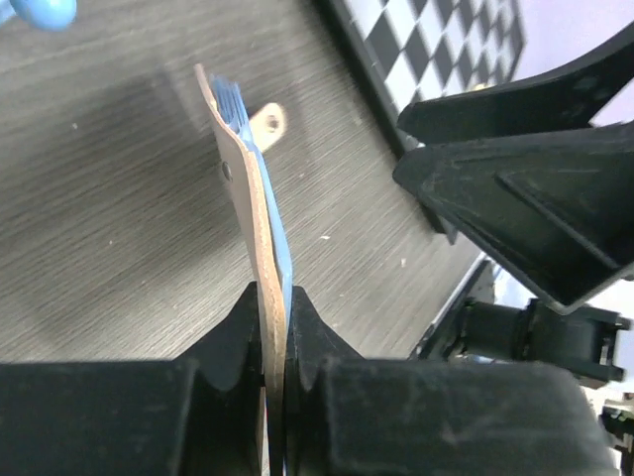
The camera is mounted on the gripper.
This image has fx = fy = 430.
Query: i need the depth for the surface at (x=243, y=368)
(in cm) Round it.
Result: 8
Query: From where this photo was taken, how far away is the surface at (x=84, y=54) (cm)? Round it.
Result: 17
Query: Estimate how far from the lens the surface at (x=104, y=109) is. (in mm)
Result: 182
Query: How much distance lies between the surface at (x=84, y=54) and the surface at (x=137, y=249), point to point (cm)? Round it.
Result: 9
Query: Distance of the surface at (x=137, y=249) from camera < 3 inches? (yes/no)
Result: No.
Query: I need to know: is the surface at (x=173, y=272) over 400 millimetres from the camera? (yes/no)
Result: No.
